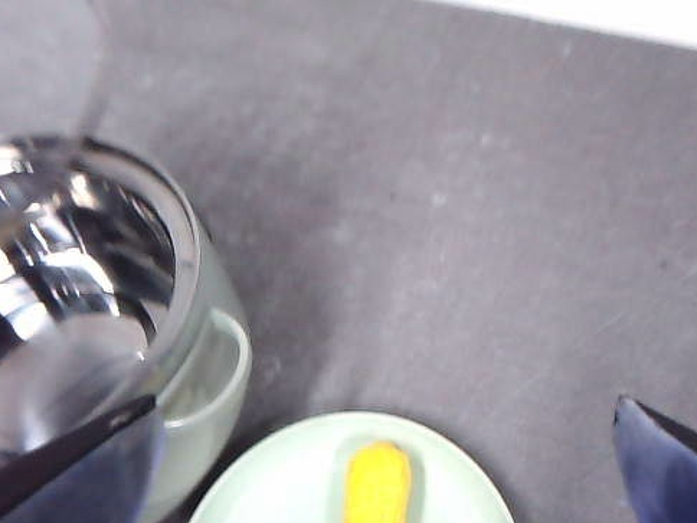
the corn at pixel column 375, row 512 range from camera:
14 in
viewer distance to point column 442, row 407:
17 in
